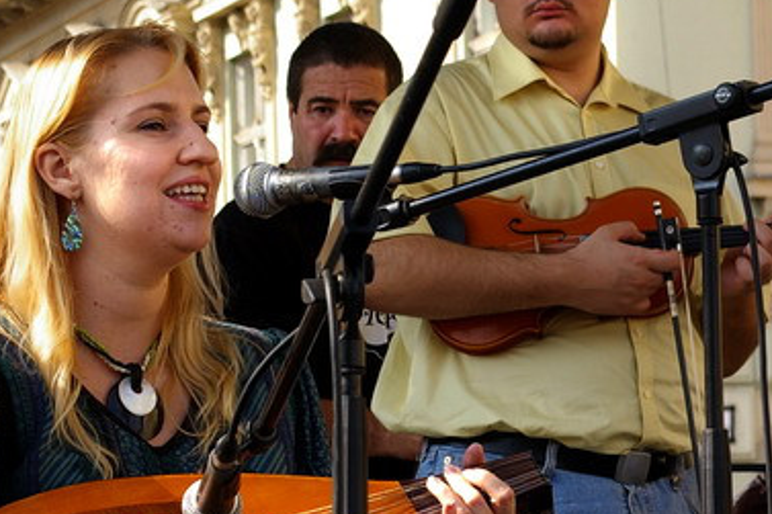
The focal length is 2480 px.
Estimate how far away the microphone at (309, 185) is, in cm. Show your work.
Edge pixels: (237, 175), (440, 175)
Physical span parallel to the image plane ~ 25.8 cm
Span in the image = 440 - 237 = 203 px
Distance = focal length * physical span / span in the image = 2480 * 25.8 / 203 = 315.2 cm
